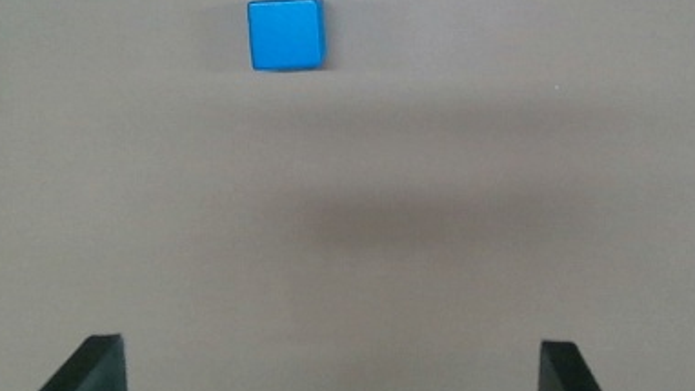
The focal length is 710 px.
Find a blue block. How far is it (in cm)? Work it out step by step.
Position in the image: (284, 24)
Edges: (250, 36), (323, 32)
Size in pixels = √((323 - 250)² + (36 - 32)²) = 73 px
Physical size ≈ 5.3 cm
Depth = focal length × physical size / size in pixels = 710 × 5.3 / 73 = 51.5 cm
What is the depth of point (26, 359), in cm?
60.4
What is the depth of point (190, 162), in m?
0.572
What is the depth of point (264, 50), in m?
0.509
